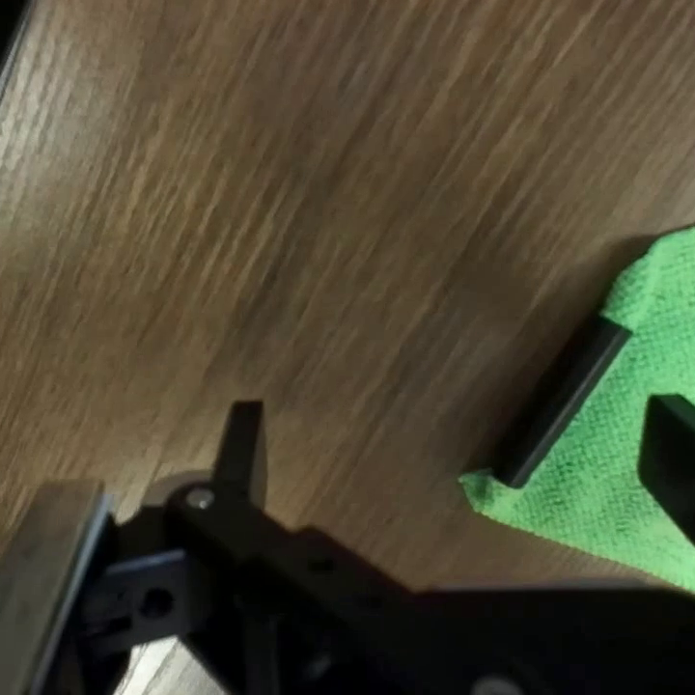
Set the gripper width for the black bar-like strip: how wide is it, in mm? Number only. 13
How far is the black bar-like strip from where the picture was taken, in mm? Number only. 178
